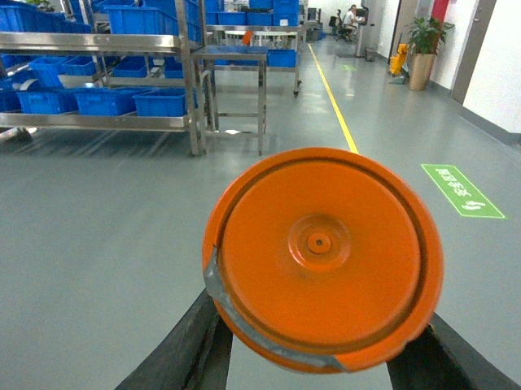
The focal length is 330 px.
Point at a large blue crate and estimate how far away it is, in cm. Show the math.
Pixel: (44, 101)
Edges: (47, 89), (48, 113)
Apparent size = sqrt((48 - 47)^2 + (113 - 89)^2) = 24 px
Physical size: about 17.5 cm
Distance from the camera = focal length * physical size / apparent size = 330 * 17.5 / 24 = 240.6 cm
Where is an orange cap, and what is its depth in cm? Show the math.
Pixel: (330, 260)
Edges: (245, 172), (412, 339)
Apparent size = sqrt((412 - 245)^2 + (339 - 172)^2) = 236 px
Physical size: about 4.7 cm
Distance from the camera = focal length * physical size / apparent size = 330 * 4.7 / 236 = 6.6 cm
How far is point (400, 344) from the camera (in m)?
0.063
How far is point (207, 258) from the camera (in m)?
0.068
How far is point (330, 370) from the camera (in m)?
0.064
